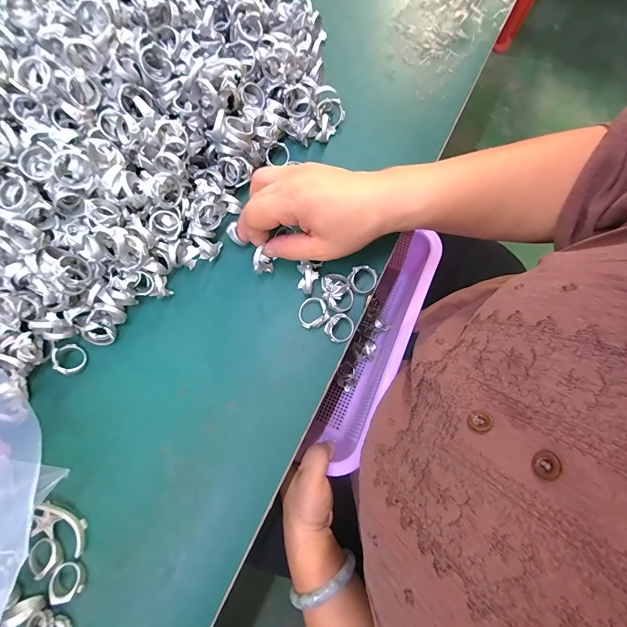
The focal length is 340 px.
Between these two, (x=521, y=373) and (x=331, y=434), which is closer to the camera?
(x=521, y=373)

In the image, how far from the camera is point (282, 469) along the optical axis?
10.83 inches

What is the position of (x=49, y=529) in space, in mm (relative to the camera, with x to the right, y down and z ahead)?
(-202, 166, 258)

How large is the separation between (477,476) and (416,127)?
31.2 cm

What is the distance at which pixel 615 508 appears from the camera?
13.5 cm

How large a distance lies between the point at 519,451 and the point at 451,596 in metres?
0.074

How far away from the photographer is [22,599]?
0.248 m

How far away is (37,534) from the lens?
256mm

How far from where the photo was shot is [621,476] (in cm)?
13.9

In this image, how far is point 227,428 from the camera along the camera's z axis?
0.279 meters

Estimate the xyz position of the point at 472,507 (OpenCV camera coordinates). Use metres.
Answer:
(0.079, 0.096, 0.166)

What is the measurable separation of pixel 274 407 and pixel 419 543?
145 mm

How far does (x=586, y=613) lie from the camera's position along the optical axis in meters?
0.127

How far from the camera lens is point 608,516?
0.135 meters

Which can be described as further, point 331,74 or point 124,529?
point 331,74

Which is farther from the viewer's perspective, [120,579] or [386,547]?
[120,579]

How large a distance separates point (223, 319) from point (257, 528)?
6.72 inches

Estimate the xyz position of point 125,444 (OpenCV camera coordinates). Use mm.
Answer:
(-151, 105, 270)

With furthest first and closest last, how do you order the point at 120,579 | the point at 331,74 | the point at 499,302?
1. the point at 331,74
2. the point at 120,579
3. the point at 499,302

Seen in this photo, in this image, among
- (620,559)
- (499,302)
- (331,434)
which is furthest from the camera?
(331,434)

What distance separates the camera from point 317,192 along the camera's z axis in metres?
0.233

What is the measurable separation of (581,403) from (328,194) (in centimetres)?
18.7

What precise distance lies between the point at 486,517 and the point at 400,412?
107 millimetres
